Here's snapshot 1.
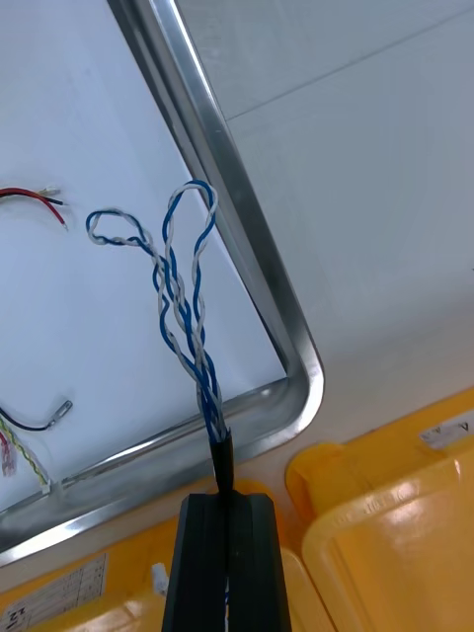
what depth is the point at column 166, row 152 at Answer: 20.9 centimeters
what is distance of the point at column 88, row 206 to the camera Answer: 21.2 centimeters
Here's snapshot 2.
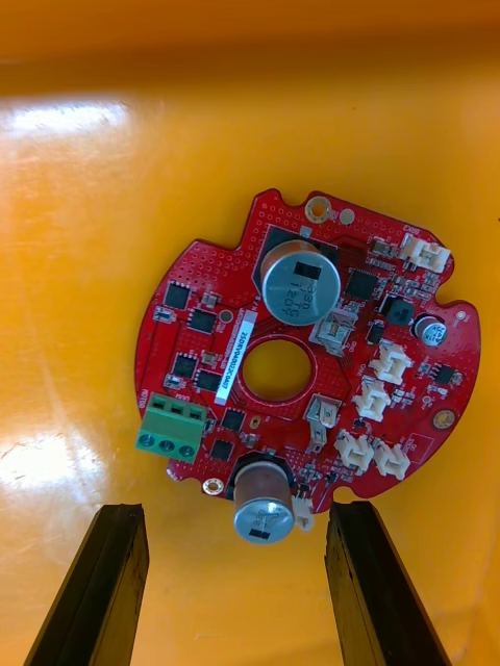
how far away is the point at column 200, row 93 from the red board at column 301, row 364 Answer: 7.2 centimeters
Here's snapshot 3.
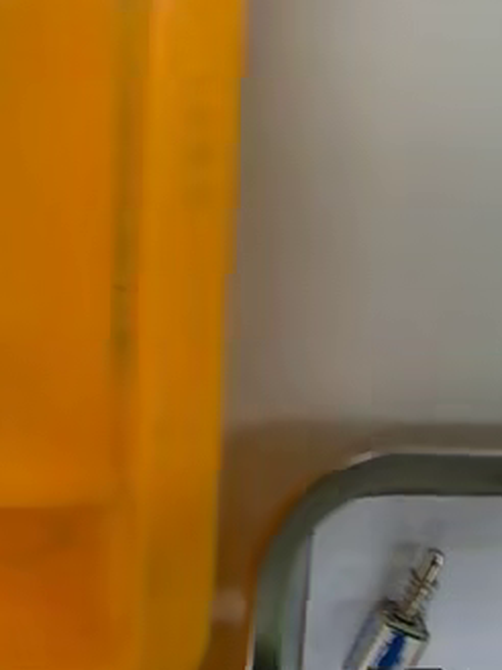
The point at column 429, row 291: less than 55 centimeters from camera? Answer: yes
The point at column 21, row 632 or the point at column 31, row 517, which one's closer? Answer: the point at column 21, row 632
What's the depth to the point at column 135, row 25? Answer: 19.8 centimeters
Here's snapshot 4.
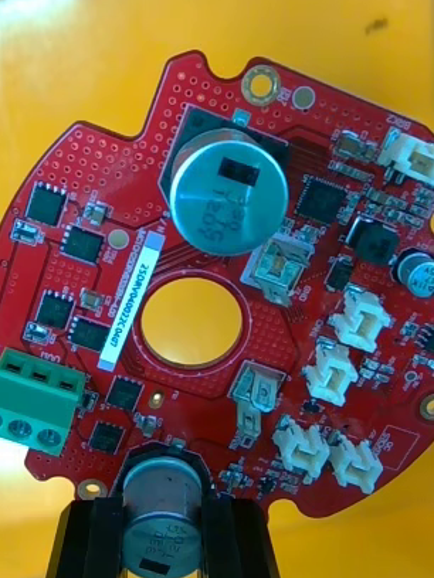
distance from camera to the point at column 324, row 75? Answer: 18.9 centimeters
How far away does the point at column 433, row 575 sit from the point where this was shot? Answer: 25.5 centimeters
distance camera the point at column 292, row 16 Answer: 18.0 centimeters
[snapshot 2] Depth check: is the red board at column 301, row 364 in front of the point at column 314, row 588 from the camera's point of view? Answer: yes
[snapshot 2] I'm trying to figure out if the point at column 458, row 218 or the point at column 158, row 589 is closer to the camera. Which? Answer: the point at column 458, row 218
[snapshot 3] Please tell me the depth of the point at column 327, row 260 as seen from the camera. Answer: 22.4 centimeters
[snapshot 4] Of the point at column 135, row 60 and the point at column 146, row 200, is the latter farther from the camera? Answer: no
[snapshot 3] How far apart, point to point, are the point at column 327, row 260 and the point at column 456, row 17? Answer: 7.1 centimeters
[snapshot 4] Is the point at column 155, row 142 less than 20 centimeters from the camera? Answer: yes
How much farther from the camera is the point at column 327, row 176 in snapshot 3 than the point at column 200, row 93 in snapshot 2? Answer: 13.0 centimeters
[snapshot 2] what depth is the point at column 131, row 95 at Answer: 8.6 centimeters
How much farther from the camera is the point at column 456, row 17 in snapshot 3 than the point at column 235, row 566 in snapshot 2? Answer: 6.3 centimeters
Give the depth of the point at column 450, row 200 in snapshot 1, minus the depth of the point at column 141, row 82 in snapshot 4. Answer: 5.1 centimeters
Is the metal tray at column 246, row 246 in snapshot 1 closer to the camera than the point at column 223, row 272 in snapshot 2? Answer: no
